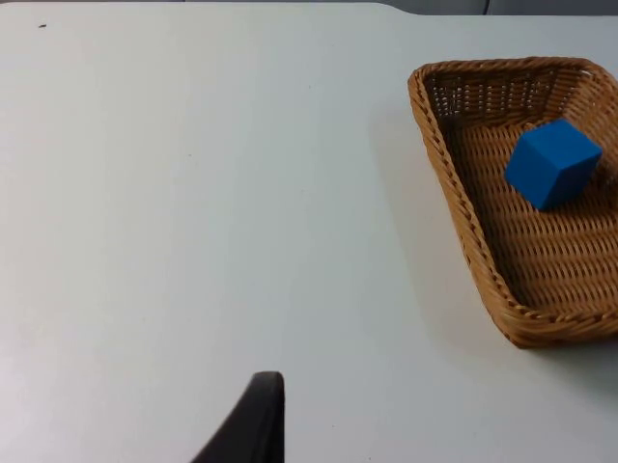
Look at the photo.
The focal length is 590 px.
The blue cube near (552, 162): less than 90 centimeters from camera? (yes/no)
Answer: Yes
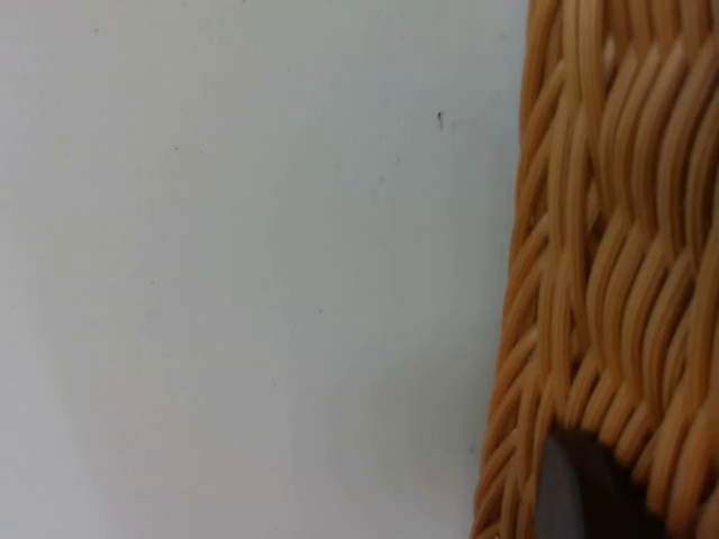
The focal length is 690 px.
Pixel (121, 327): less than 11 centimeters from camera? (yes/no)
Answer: No
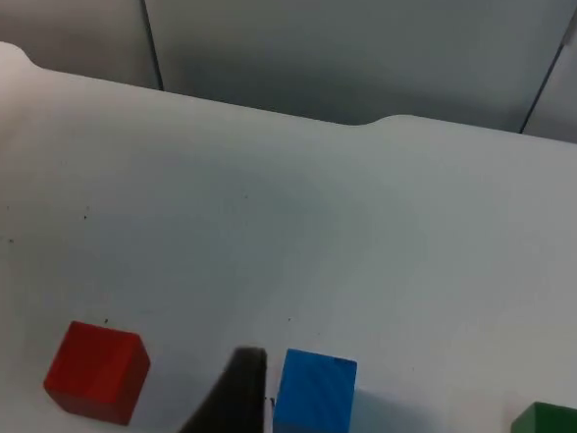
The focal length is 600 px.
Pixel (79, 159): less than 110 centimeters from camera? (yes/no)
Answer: Yes
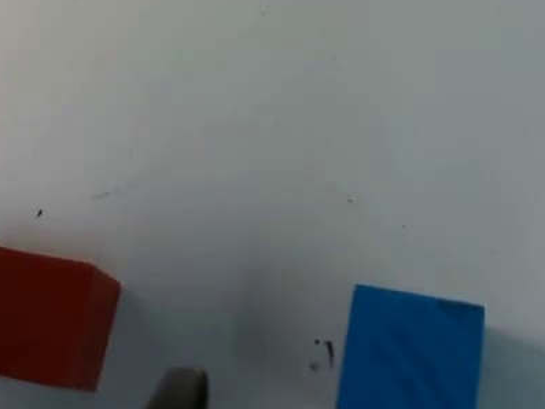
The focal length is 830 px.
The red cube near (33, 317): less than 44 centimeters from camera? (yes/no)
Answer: Yes
